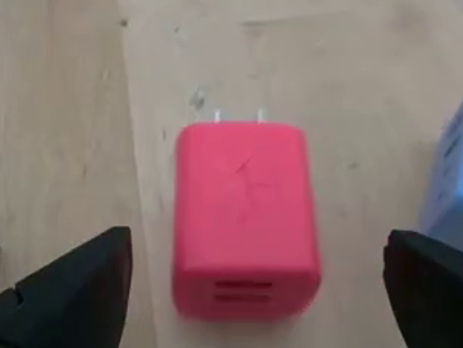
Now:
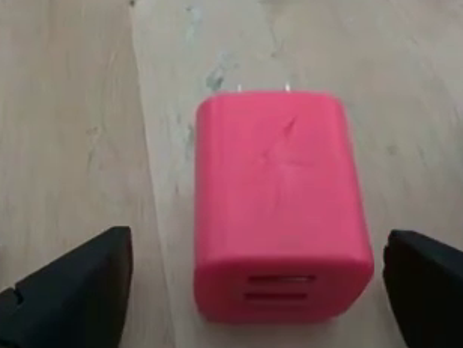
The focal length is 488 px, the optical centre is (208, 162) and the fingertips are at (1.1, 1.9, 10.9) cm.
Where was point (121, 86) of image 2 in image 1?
[112, 104]
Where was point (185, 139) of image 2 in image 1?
[169, 156]
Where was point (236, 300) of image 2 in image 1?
[208, 301]
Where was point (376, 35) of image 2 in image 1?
[346, 57]
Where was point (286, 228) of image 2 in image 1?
[250, 243]
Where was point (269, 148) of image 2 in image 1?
[239, 172]
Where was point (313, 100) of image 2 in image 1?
[279, 130]
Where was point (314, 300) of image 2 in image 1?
[274, 302]
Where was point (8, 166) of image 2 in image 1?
[10, 175]
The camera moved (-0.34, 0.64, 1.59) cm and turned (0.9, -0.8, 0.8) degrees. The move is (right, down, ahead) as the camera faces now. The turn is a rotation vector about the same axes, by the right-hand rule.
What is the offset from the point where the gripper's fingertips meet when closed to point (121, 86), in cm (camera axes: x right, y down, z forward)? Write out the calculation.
Match in image 1: (112, 104)
Lens distortion: small
With the camera's turn undone = (112, 104) rotated by (-0.9, 0.8, -0.8) degrees = (118, 113)
Disparity in y = 113 - 86 = 27 px
Pixels from centre = 113 - 162 = -49 px
Depth = (focal length * move down - pixels from centre * move ahead) / disparity = (488 * 0.64 - (-49) * 1.59) / 27 = (312.32 - (-77.91)) / 27 = 390.23 / 27 = 14.5 cm
Right of the camera = (x - centre x) * depth / focal length = (121 - 208) * 14.5 / 488 = -2.6 cm
Down from the camera = (y - centre y) * depth / focal length = (86 - 162) * 14.5 / 488 = -2.3 cm
Offset = (right, down, depth) - fingertips = (-2.6, -2.3, 14.5) - (1.1, 1.9, 10.9) = (-3.7, -4.2, 3.6) cm
Between the fingers? no
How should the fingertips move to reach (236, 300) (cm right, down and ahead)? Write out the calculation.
Match in image 1: (208, 301)
Lens distortion: small
With the camera's turn undone = (208, 301) rotated by (-0.9, 0.8, -0.8) degrees = (217, 309)
Disparity in x = 217 - 236 = -19 px
Pixels from centre = 217 - 208 = 9 px
Depth = (focal length * move right - pixels from centre * move ahead) / disparity = (488 * (-0.34) - 9 * 1.59) / (-19) = (-165.92 - 14.31) / (-19) = -180.23 / (-19) = 9.5 cm
Right of the camera = (x - centre x) * depth / focal length = (236 - 208) * 9.5 / 488 = 0.5 cm
Down from the camera = (y - centre y) * depth / focal length = (300 - 162) * 9.5 / 488 = 2.7 cm
Offset = (right, down, depth) - fingertips = (0.5, 2.7, 9.5) - (1.1, 1.9, 10.9) = (-0.6, 0.8, -1.4) cm
Between the fingers? yes
